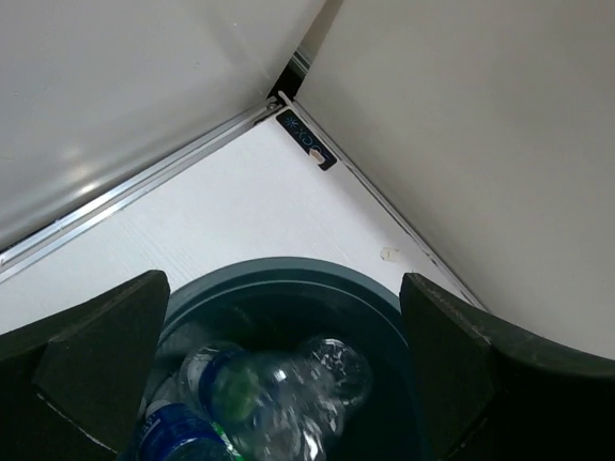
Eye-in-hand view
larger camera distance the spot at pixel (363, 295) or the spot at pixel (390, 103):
spot at pixel (390, 103)
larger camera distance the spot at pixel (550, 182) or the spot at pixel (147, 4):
spot at pixel (550, 182)
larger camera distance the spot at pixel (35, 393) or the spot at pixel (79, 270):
spot at pixel (79, 270)
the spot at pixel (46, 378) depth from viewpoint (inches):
3.1
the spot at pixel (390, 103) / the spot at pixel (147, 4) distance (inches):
13.2
